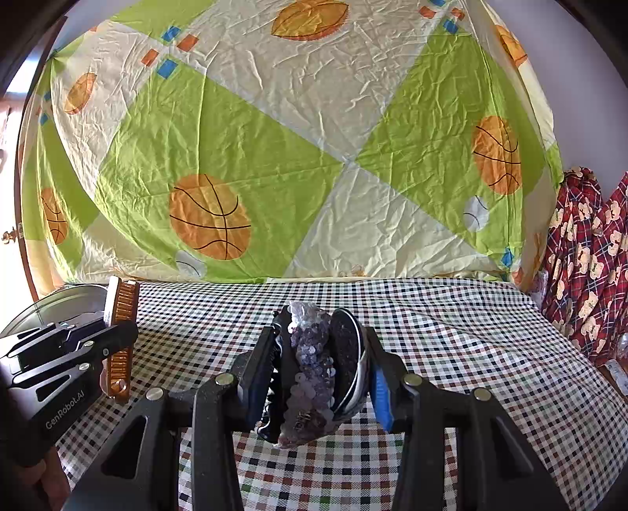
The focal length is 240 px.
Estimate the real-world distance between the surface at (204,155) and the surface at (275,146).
Around 4.7 in

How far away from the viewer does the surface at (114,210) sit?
Around 14.2 in

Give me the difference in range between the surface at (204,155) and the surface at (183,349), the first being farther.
Around 3.0 in

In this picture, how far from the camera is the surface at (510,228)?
Around 14.2 in

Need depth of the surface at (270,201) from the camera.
Around 14.7 in

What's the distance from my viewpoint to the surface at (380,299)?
Around 14.7 in

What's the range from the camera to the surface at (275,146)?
Around 13.3 in

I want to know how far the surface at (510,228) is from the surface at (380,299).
Around 12.4 in

